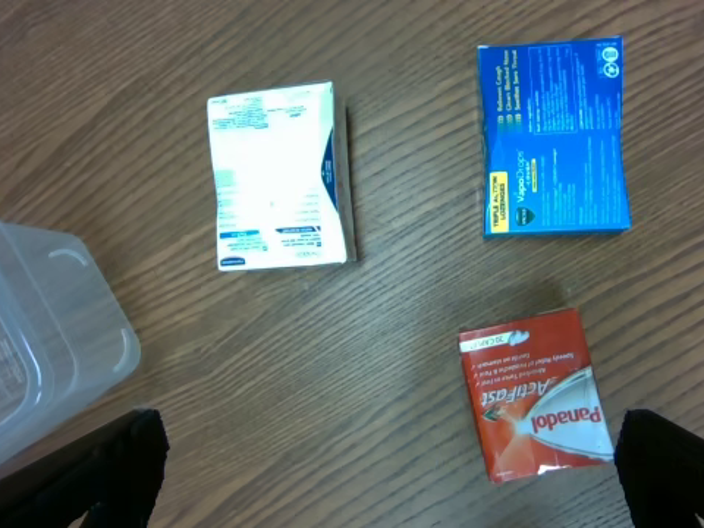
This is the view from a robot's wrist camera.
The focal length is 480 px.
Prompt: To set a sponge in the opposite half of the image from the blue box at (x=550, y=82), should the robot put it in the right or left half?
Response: left

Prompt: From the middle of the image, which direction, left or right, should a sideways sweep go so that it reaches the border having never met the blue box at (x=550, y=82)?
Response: left

